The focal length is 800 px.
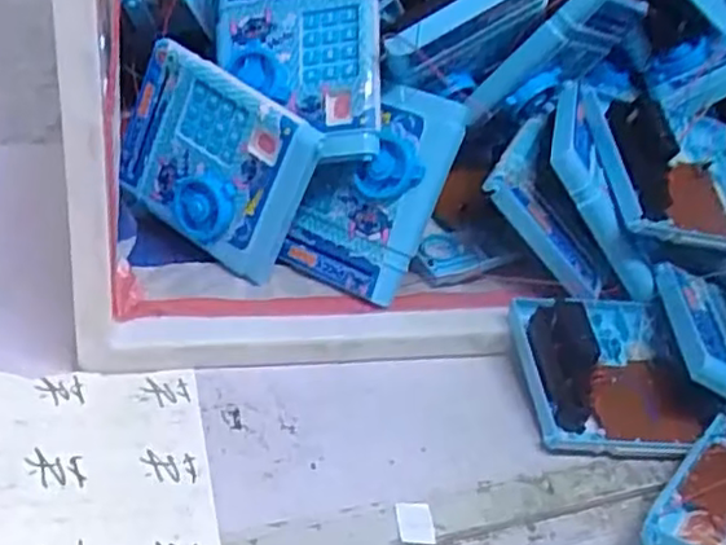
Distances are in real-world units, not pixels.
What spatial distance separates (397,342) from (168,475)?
206mm

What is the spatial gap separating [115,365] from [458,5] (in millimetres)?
356

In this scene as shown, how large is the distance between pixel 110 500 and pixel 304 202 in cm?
28.0

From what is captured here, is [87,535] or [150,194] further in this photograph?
[150,194]

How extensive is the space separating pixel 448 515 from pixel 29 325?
32.9 centimetres

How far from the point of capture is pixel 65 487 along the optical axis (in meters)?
0.451

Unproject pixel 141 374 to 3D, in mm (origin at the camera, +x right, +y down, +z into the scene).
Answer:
(-153, 71, 548)

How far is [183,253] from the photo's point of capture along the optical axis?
64.0 centimetres

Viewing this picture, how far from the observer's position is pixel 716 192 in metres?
0.670

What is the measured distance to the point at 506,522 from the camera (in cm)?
48.4

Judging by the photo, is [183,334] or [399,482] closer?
[399,482]

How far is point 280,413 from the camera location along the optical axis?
0.534 m

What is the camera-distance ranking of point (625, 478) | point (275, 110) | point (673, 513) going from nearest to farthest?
1. point (673, 513)
2. point (625, 478)
3. point (275, 110)

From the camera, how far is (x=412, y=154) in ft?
2.009

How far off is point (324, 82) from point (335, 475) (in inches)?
11.66

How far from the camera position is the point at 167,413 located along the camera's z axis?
51.9cm

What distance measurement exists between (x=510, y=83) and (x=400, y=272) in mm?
182

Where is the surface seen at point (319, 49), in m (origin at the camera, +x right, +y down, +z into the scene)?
(-0.034, -0.171, 0.621)

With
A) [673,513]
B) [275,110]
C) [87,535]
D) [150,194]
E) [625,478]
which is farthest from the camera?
[150,194]

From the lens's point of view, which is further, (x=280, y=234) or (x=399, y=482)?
(x=280, y=234)

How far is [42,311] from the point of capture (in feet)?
1.920

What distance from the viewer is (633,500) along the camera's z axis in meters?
0.515

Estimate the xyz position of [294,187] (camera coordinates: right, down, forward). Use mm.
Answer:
(-52, -65, 608)
